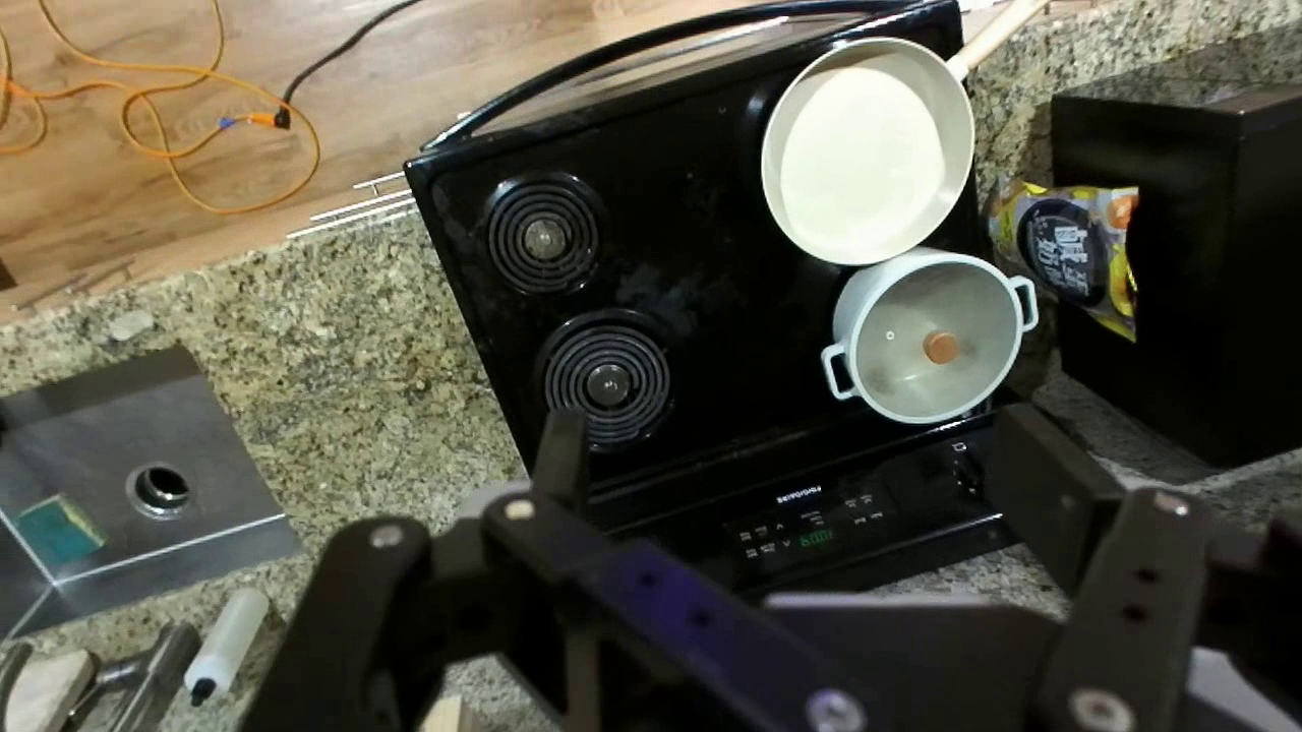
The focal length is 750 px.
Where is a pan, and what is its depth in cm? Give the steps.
Position in the image: (865, 153)
Edges: (803, 71), (974, 147)
Apparent size = √((974 − 803)² + (147 − 71)²) = 187 px
True size ≈ 25.1 cm
Depth = focal length × true size / apparent size = 750 × 25.1 / 187 = 100.7 cm
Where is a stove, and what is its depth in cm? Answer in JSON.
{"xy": [702, 296], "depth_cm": 107.3}
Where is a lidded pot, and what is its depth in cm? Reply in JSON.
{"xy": [931, 347], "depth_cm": 101.2}
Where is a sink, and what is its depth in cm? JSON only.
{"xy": [113, 448], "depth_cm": 119.3}
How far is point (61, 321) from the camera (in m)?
1.016
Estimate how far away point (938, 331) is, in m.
1.026
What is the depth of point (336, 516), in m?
1.183
